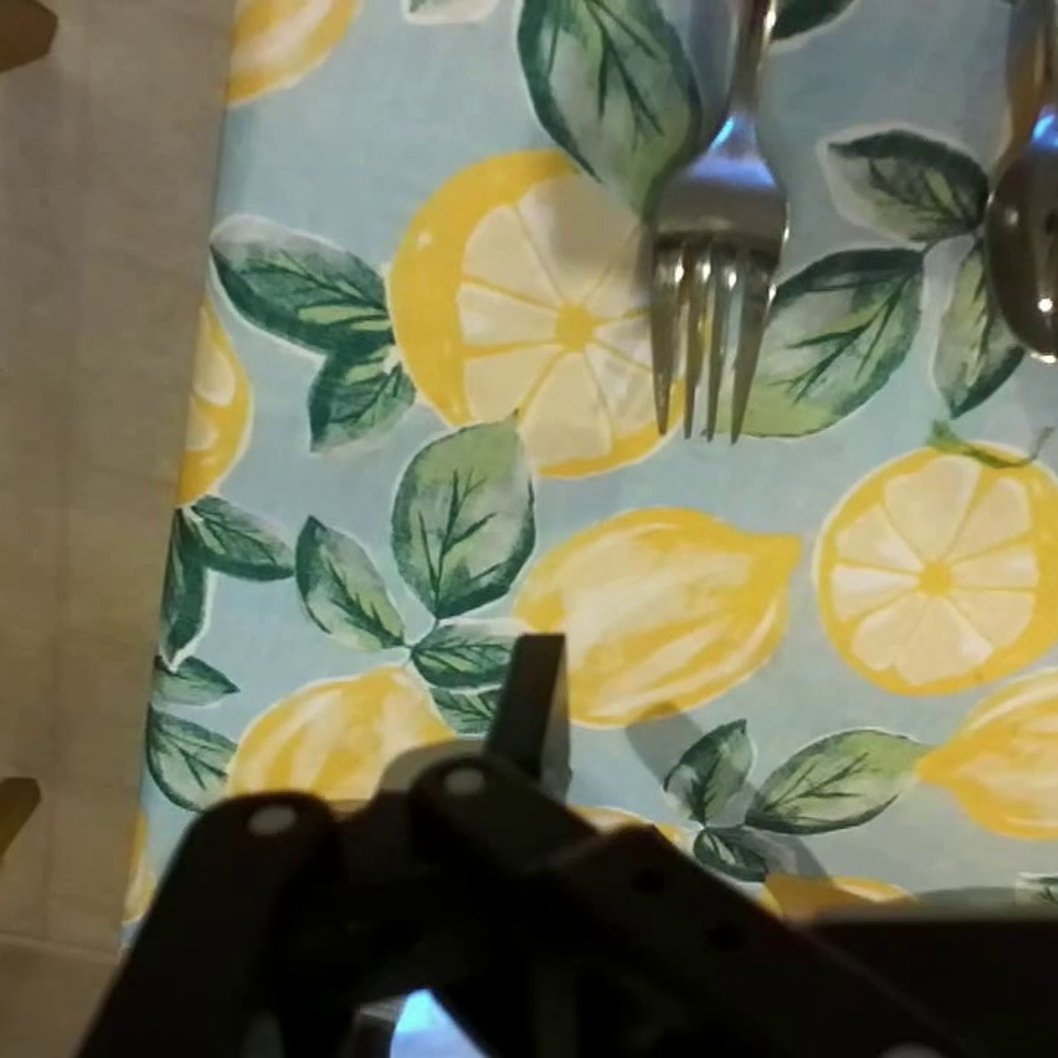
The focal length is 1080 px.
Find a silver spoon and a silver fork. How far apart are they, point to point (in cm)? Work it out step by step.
Silver spoon: pixel (1055, 218), depth ~ 21.8 cm
Silver fork: pixel (722, 196), depth ~ 22.5 cm
Gap across the image ~ 6.7 cm
Depth gap = 22.5 - 21.8 = 0.7 cm
Straight-line distance = sqrt(gap across the image**2 + depth gap**2) = sqrt(6.7**2 + 0.7**2) = 6.7 cm
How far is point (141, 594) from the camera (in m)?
1.169
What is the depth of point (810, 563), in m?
0.285
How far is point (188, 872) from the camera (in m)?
0.099
